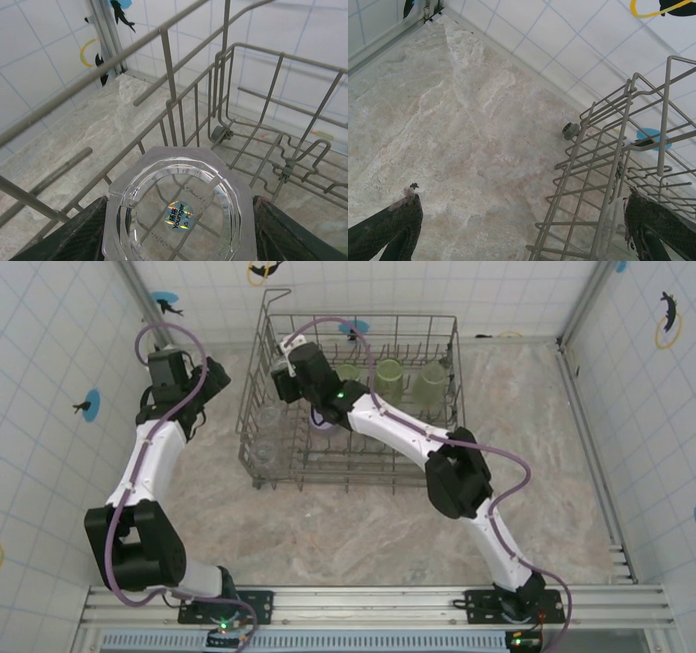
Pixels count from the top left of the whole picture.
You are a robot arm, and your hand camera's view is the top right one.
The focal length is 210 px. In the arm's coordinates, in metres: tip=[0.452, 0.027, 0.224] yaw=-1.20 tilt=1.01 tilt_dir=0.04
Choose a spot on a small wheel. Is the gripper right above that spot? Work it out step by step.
Small wheel: at (569, 130)
Spot straight below the gripper: (446, 224)
Gap right in the picture ≈ 0.186 m
Gap up in the picture ≈ 0.156 m
Picture right, in the arm's axes = (cos(yaw), sin(yaw)) = (cos(-1.20), sin(-1.20)) = (0.362, -0.932)
Picture up, in the arm's axes = (-sin(yaw), cos(yaw)) = (0.932, 0.362)
Move = gap right × picture right + gap up × picture up = 0.186 × (0.362, -0.932) + 0.156 × (0.932, 0.362) = (0.213, -0.117) m
Target = tip + move = (0.452, 0.027) + (0.213, -0.117) = (0.665, -0.090) m
Length of the move = √(0.213² + (-0.117)²) = 0.243 m
Lined up (within 0.02 m)? 0.243 ≥ 0.02, so no
